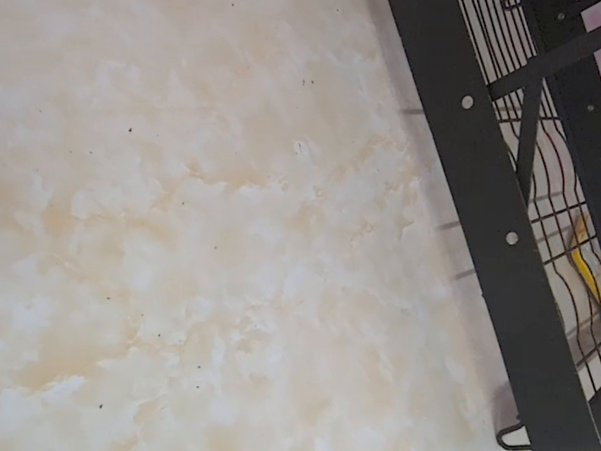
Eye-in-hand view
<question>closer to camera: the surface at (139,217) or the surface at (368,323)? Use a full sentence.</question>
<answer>Of the surface at (139,217) and the surface at (368,323), the one in front from the camera's view is the surface at (139,217).</answer>
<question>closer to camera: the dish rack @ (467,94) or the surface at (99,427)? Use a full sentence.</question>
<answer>Of the dish rack @ (467,94) and the surface at (99,427), the one in front from the camera's view is the surface at (99,427).</answer>
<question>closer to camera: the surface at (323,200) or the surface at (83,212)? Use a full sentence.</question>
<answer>Of the surface at (323,200) and the surface at (83,212), the one in front from the camera's view is the surface at (83,212).</answer>
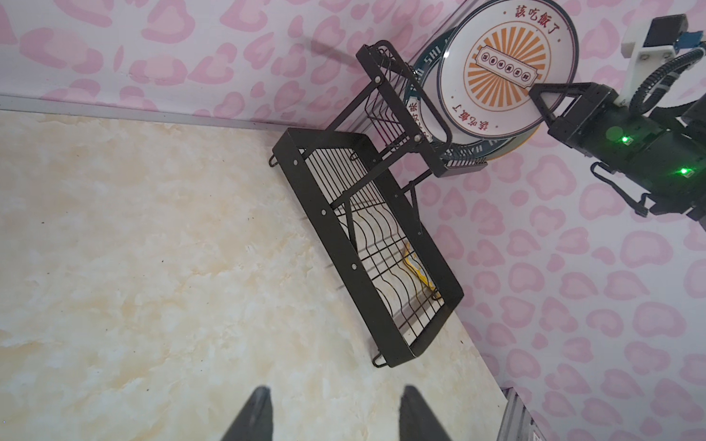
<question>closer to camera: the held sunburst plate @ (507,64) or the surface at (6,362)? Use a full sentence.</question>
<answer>Of the held sunburst plate @ (507,64) and the surface at (6,362), the one in front from the camera's view is the surface at (6,362).</answer>
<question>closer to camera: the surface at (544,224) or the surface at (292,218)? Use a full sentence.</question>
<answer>Of the surface at (544,224) and the surface at (292,218), the one in front from the camera's view is the surface at (292,218).</answer>
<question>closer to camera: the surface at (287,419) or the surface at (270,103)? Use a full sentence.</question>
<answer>Of the surface at (287,419) and the surface at (270,103), the one in front from the camera's view is the surface at (287,419).</answer>
